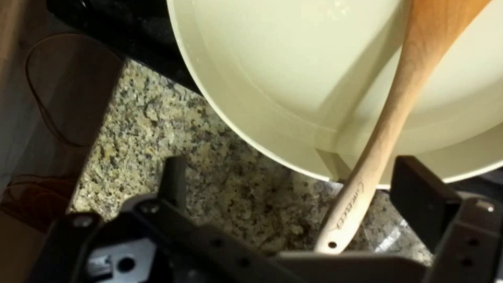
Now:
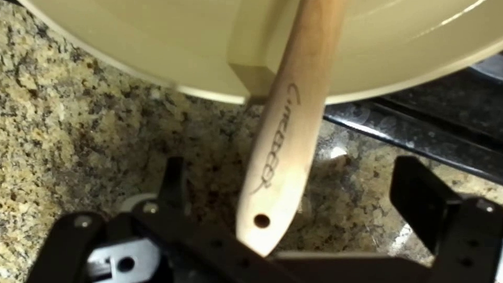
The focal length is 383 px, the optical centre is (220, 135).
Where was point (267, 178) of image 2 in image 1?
[339, 224]
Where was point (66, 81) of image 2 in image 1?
[180, 118]
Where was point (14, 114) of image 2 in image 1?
[136, 134]
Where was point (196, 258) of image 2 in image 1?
on the gripper
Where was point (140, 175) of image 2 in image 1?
[218, 187]
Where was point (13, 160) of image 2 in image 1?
[128, 164]
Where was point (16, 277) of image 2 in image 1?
hidden
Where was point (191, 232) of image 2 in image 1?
on the gripper
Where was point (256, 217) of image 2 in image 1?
[329, 243]
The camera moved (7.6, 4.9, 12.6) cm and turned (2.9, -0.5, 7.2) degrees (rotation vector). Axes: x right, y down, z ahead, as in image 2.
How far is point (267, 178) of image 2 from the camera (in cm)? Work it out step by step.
In image 1: (339, 224)
Lens distortion: small
With the camera's turn undone = (339, 224) rotated by (-2.9, 0.5, -7.2) degrees = (356, 229)
Disparity in x = 356 - 267 = 89 px
Pixels from centre = 356 - 220 = 136 px
Depth = (focal length × move right - pixels from centre × move ahead) / disparity = (383 × 7.6 - 136 × 12.6) / 89 = (2910.8 - 1713.6) / 89 = 1197.2 / 89 = 13.5 cm
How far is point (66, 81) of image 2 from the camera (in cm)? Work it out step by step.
In image 1: (180, 118)
Lens distortion: small
With the camera's turn undone = (180, 118) rotated by (-2.9, 0.5, -7.2) degrees = (183, 142)
Disparity in x = 183 - 66 = 117 px
Pixels from centre = 183 - 220 = -37 px
Depth = (focal length × move right - pixels from centre × move ahead) / disparity = (383 × 7.6 - (-37) × 12.6) / 117 = (2910.8 - (-466.2)) / 117 = 3377 / 117 = 28.9 cm
